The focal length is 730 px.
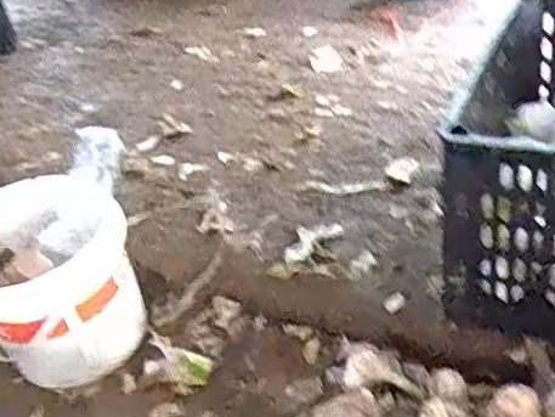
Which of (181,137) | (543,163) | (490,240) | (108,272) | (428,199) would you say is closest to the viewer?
(543,163)

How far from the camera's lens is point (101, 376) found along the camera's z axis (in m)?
0.897

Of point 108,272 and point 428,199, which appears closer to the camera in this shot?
point 108,272

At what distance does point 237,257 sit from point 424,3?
1.060m

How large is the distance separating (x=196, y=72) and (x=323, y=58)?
10.91 inches

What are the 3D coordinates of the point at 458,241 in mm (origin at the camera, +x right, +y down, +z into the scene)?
(182, 33, 719)

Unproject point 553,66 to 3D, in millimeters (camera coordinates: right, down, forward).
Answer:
(399, -205, 1017)

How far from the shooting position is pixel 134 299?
89.5cm

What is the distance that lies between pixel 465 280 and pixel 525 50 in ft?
1.332

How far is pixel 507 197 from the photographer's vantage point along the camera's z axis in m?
0.678

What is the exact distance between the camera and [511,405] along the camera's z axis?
2.224 ft

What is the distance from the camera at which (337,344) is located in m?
0.874

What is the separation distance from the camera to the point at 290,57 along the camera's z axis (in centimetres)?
156.4

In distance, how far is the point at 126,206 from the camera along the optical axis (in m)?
1.046

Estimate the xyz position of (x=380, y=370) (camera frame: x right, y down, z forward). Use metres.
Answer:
(0.114, 0.177, 0.798)

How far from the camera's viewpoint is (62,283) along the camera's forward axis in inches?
31.28

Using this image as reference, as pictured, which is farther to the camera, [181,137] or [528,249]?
[181,137]

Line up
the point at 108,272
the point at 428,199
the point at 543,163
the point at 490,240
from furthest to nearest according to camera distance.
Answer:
the point at 428,199, the point at 108,272, the point at 490,240, the point at 543,163

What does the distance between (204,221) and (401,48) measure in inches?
29.84

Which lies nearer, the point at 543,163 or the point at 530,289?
the point at 543,163

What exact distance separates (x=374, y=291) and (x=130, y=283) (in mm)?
292

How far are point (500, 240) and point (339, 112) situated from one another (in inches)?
24.29

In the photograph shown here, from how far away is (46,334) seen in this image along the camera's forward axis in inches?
32.75
